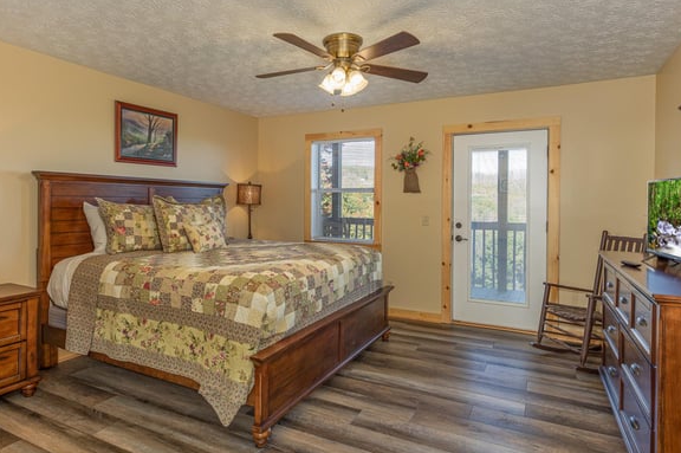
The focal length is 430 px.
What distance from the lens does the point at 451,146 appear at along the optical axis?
4693mm

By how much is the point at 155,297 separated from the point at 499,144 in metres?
3.57

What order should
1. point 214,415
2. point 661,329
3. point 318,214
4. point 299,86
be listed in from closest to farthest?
point 661,329
point 214,415
point 299,86
point 318,214

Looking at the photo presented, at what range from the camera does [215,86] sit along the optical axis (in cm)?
422

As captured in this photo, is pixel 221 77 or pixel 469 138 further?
pixel 469 138

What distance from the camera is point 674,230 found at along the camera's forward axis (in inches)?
98.3

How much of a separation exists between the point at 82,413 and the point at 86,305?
2.28 ft

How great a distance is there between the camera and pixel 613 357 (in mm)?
2793

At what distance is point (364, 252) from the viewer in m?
3.84

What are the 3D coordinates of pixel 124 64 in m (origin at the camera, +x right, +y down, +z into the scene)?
(-1.81, -1.36, 3.54)

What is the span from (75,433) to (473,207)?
154 inches

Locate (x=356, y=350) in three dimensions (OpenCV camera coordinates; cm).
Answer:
(13, 99, 351)

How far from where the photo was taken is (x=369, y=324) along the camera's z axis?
376cm

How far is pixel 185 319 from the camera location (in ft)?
8.38

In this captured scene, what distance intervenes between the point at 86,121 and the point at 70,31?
101 cm

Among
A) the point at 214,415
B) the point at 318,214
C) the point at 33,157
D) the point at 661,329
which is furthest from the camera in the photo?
the point at 318,214

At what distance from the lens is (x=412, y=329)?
455cm

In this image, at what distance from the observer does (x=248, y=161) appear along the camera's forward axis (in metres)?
5.67

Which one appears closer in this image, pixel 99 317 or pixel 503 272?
pixel 99 317

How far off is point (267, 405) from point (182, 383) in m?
0.57

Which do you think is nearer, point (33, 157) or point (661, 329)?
point (661, 329)

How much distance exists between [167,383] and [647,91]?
4.72m

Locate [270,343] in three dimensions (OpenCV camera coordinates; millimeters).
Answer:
(-396, 654, 2439)
